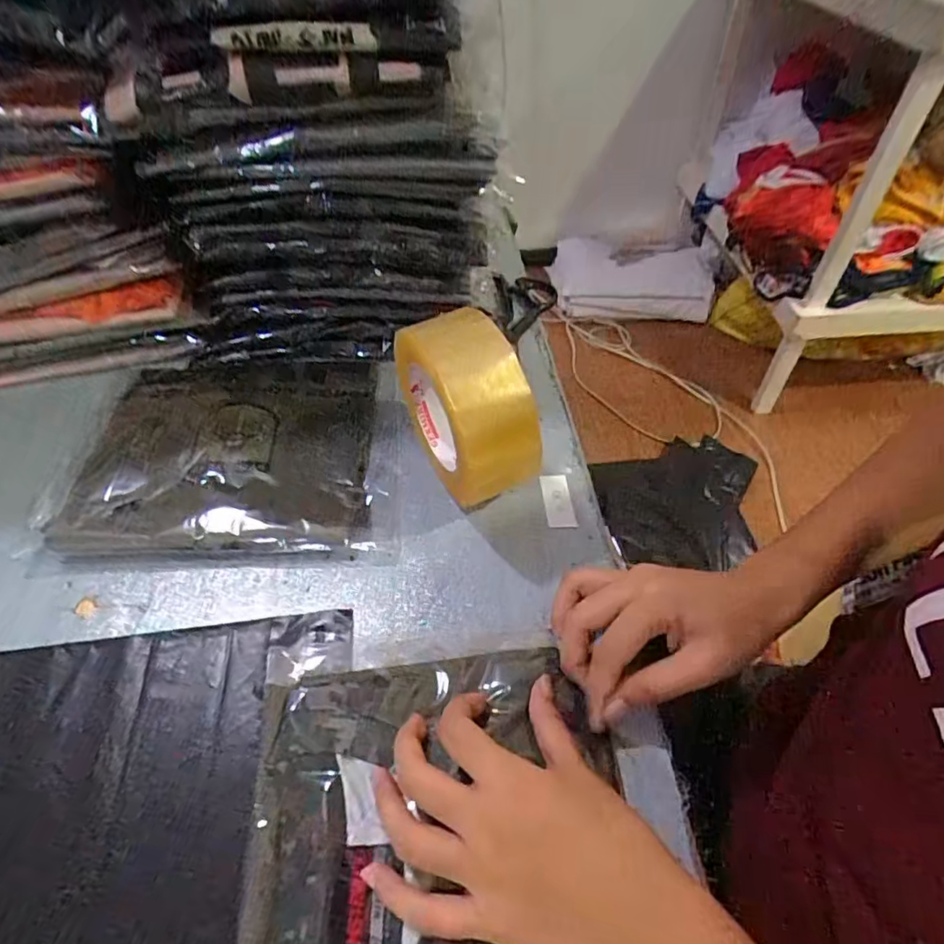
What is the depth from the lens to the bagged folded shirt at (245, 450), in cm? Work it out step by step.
Edges: (47, 497), (395, 497)
True size parallel to the image plane ≈ 27.7 cm
Apparent size = 395 − 47 = 348 px
Focal length ≈ 570 px
Distance from the camera = focal length × true size / apparent size = 570 × 27.7 / 348 = 45.4 cm
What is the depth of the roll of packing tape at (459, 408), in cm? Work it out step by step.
Edges: (435, 316), (506, 492)
True size parallel to the image plane ≈ 13.0 cm
Apparent size = √((506 − 435)² + (492 − 316)²) = 190 px
Distance from the camera = focal length × true size / apparent size = 570 × 13.0 / 190 = 39.0 cm
